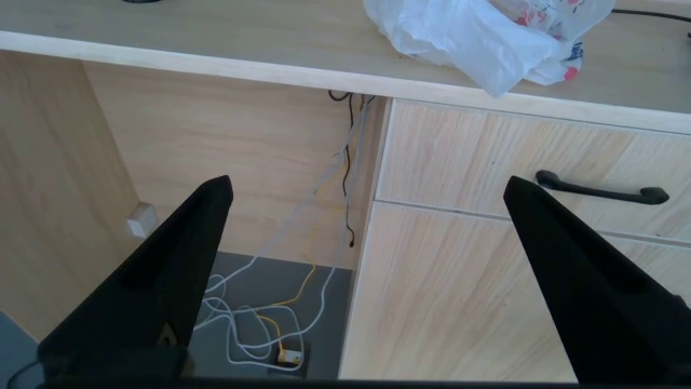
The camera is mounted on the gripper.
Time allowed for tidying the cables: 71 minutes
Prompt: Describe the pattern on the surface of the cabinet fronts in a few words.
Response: pale, streaky wood grain

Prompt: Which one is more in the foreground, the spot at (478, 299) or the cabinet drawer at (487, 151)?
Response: The cabinet drawer at (487, 151).

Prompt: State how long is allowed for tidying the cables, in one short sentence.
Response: The time allowed for tidying the cables is 71 minutes.

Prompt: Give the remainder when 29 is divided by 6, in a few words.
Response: a remainder of 5

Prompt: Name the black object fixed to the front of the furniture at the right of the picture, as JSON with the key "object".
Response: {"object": "drawer handle"}

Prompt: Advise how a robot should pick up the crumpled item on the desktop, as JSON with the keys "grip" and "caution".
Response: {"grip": "pinch a gathered fold of the plastic and lift slowly", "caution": "thin plastic can tear or slip, and the contents may shift"}

